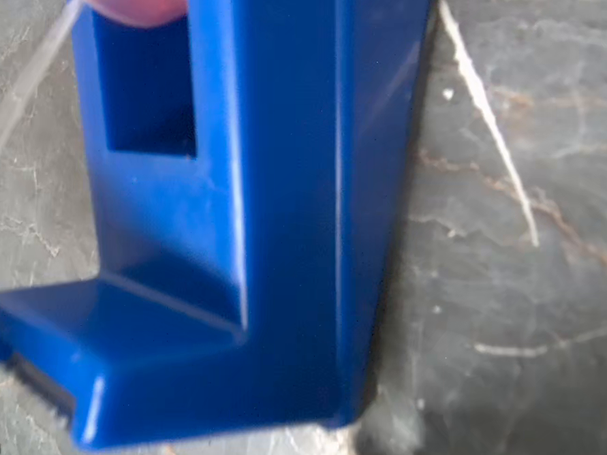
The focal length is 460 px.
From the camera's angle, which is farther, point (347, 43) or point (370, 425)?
point (370, 425)

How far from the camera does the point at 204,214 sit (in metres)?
0.081

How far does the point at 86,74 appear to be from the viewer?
0.099 m

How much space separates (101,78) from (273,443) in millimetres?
95

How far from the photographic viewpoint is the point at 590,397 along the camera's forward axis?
84mm

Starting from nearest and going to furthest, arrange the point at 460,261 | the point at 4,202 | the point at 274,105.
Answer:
1. the point at 274,105
2. the point at 460,261
3. the point at 4,202

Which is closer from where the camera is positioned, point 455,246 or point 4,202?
point 455,246

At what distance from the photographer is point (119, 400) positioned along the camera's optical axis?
0.220 feet

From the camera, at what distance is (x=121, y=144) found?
0.098 m

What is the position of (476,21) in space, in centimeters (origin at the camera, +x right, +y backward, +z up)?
(3.9, -10.4, 4.3)

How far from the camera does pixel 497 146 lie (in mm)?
99

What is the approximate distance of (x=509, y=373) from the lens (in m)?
0.093

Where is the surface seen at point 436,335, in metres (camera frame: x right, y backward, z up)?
(0.029, -0.102, -0.022)

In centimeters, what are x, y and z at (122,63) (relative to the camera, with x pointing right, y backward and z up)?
(-3.8, -9.7, 3.2)

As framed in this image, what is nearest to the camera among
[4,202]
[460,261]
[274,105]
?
[274,105]

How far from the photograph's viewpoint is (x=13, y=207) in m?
0.240

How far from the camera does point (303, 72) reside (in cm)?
7.9

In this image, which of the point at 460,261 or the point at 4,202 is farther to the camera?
the point at 4,202

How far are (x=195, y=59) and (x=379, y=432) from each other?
8.5cm

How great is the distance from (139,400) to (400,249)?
0.065m

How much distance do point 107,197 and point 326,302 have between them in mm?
53

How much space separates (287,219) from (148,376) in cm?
3.3
